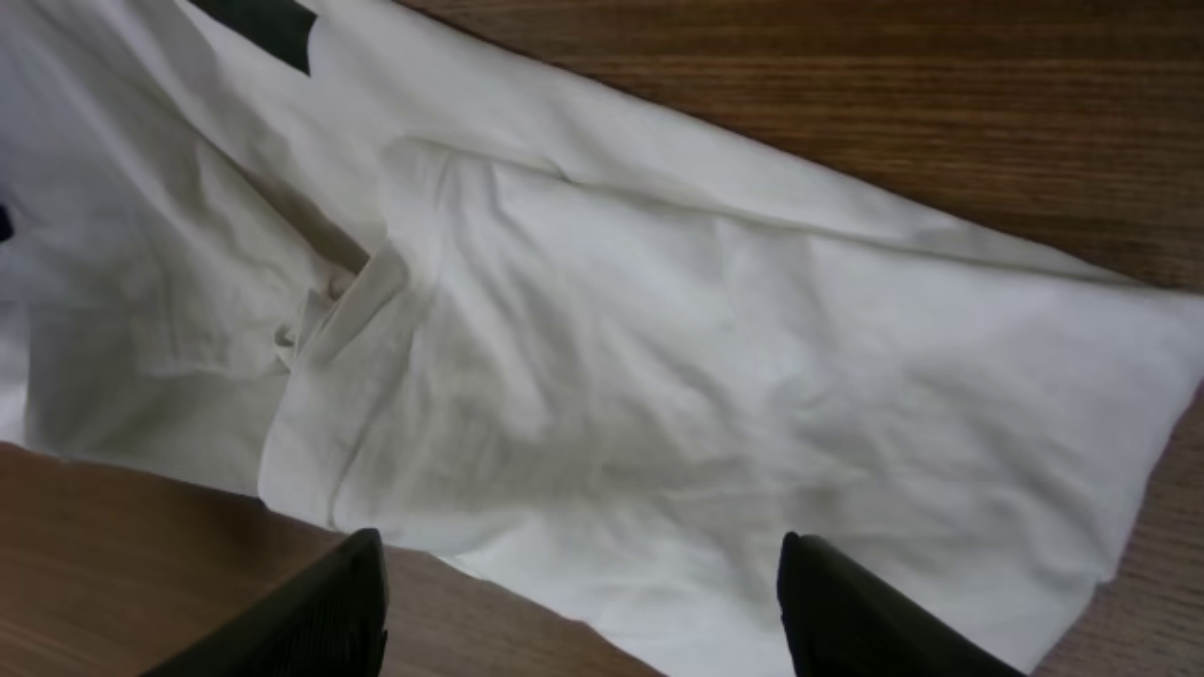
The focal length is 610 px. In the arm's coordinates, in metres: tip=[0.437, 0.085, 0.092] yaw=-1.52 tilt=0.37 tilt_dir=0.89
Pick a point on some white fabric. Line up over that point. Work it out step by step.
White fabric: pixel (666, 350)
Where the gripper would land: (688, 393)
Gap right in the image ≈ -0.007 m
Gap up in the image ≈ 0.012 m
Image right, in the arm's axes = (cos(yaw), sin(yaw)) = (cos(-1.52), sin(-1.52)) = (0.051, -0.999)
Image up, in the arm's axes = (-sin(yaw), cos(yaw)) = (0.999, 0.051)
Move = gap right · image right + gap up · image up = -0.007 · (0.051, -0.999) + 0.012 · (0.999, 0.051) = (0.012, 0.008) m
Goal = tip + move = (0.437, 0.085) + (0.012, 0.008) = (0.449, 0.093) m
Distance to move = √(0.012² + 0.008²) = 0.014 m
Lined up before moving (within 0.02 m)? 0.014 < 0.02, so yes
